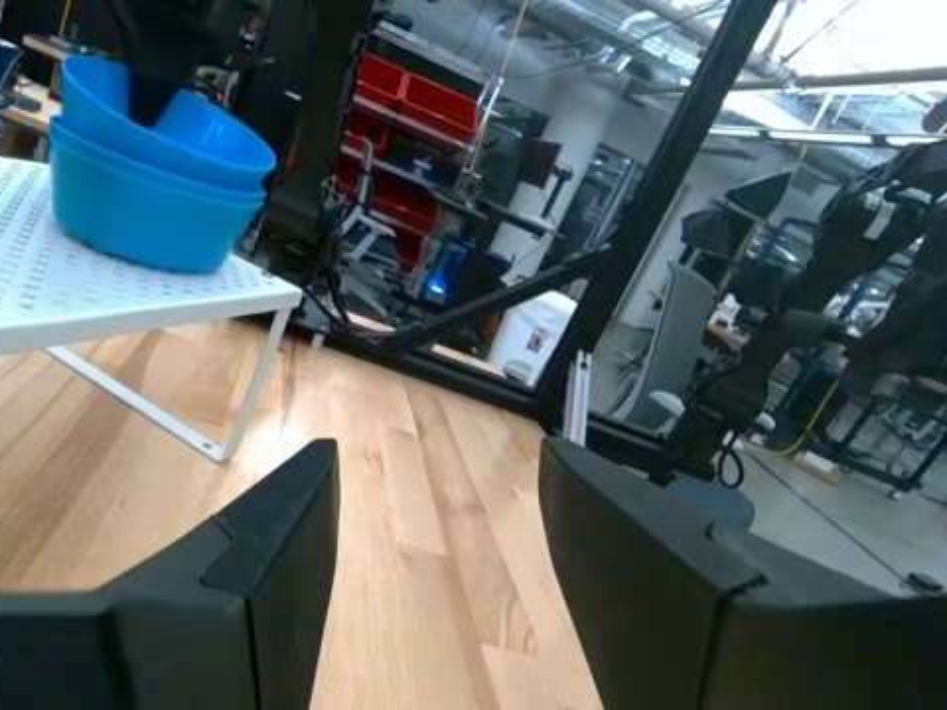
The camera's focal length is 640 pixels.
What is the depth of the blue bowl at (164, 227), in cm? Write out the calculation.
Actual size ≈ 4.2 cm
Edge pixels: (129, 258), (153, 183)
Apparent size = √((153 − 129)² + (258 − 183)²) = 79 px
Distance from the camera = focal length × actual size / apparent size = 640 × 4.2 / 79 = 34.0 cm
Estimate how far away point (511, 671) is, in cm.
37.7
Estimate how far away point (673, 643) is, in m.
0.067
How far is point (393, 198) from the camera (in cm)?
342.7
